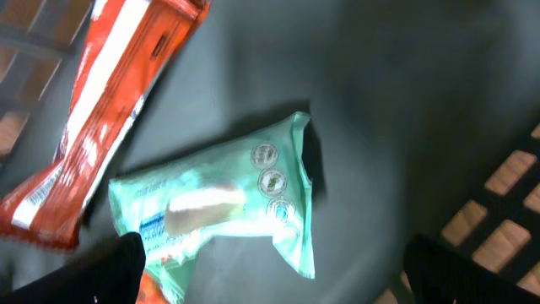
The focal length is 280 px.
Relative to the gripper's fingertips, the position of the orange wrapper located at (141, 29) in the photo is higher.
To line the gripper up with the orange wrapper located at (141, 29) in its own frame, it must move 2.7 inches up.
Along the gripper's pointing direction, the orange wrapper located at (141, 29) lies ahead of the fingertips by 3.2 inches.
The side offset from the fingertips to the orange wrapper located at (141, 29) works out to 2.6 inches to the left.
